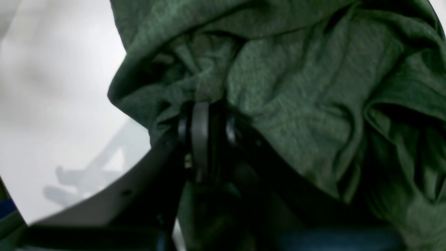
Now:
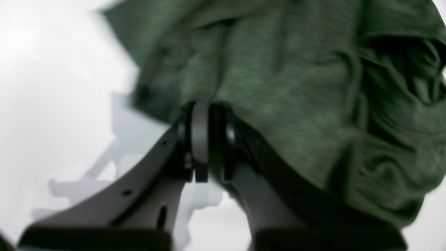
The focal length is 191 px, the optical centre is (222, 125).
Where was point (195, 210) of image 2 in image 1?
out of view
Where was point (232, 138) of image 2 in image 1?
on the gripper
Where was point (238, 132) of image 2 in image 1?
on the gripper
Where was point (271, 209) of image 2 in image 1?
on the gripper
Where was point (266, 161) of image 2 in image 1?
on the gripper
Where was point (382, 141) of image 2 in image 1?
out of view
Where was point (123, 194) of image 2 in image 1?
on the gripper
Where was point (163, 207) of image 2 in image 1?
on the gripper
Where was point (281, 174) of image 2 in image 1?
on the gripper
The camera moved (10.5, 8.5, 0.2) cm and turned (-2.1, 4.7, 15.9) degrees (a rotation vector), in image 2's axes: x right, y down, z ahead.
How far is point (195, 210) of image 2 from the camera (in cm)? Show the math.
Match in image 1: out of view, so can't triangulate
Depth by eye: about 15.4 cm
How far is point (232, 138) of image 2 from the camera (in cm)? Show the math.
Match in image 1: it moves with the camera, so can't triangulate
Depth by eye: about 8.8 cm
